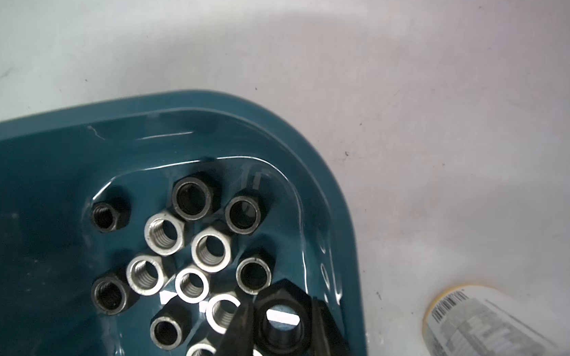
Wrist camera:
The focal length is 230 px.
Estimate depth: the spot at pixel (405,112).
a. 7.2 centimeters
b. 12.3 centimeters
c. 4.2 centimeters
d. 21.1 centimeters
b
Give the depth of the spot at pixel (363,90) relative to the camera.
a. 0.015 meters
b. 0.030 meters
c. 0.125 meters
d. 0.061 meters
c
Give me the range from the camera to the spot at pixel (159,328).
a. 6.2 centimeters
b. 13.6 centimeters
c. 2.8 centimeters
b
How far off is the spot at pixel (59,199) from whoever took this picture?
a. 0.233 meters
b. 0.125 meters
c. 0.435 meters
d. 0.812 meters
b
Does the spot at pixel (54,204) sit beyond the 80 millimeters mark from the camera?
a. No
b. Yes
b
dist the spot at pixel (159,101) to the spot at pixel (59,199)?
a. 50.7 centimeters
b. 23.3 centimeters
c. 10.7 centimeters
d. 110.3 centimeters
c
